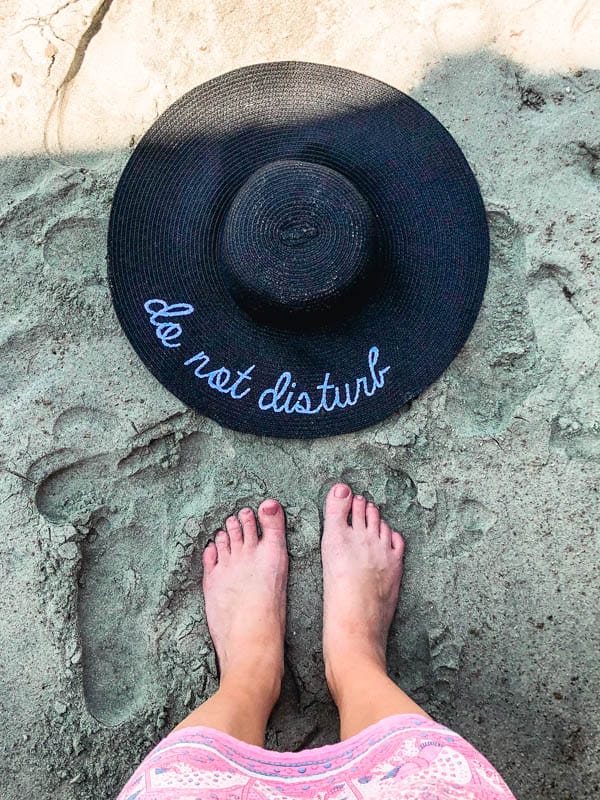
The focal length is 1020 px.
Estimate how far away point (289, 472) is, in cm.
121.5
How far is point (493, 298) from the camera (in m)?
1.22
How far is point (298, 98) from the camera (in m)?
1.20
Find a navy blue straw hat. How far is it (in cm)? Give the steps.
Position in the image: (297, 250)
Edges: (108, 238), (486, 262)
Span in the image = sqrt((486 - 108)**2 + (262 - 238)**2) = 379 px
Real span ~ 44.0 cm
Distance from the camera = focal length * real span / span in the image = 1020 * 44.0 / 379 = 118.4 cm
